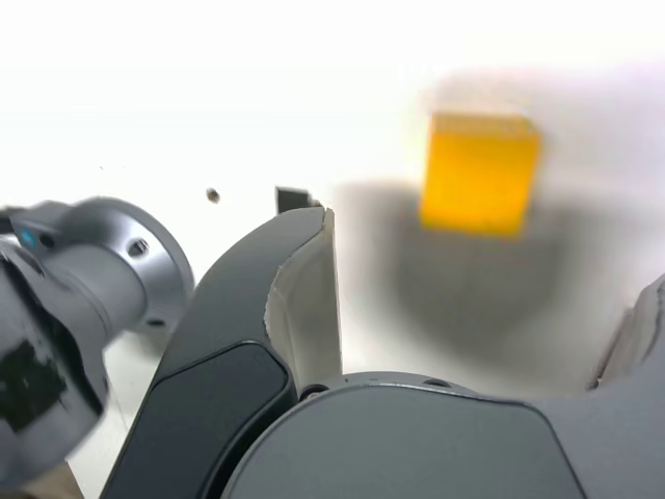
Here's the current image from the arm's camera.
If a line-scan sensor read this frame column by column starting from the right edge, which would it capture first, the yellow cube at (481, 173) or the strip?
the yellow cube

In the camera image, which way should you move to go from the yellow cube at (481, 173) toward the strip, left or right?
left

